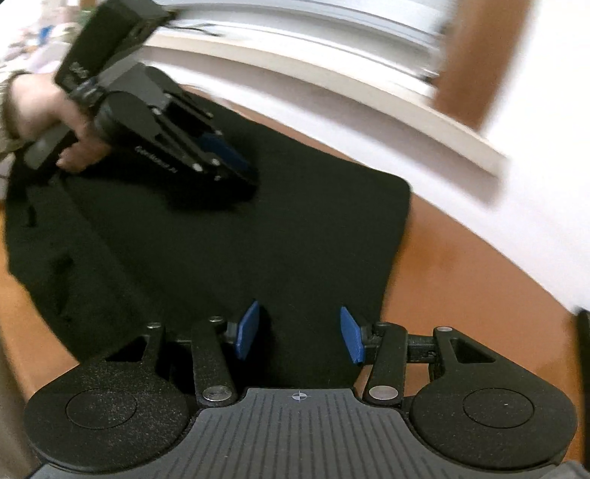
Checking point 358,59 against point 440,278, the one with less depth is point 440,278.
Between point 106,119 and point 317,4, the object deeper in the scene is point 317,4.
The Euclidean distance from point 317,4 to point 286,113 measures 20.0 centimetres.
The estimated depth of point 286,113 from the camera is 39.6 centimetres.
The distance of point 356,339 from point 358,59 is about 42.8 centimetres.
The nearer to the camera, of point 356,339 and point 328,33, is point 356,339.
The distance separating point 440,278 and point 106,119 is roughly 29.1 centimetres.
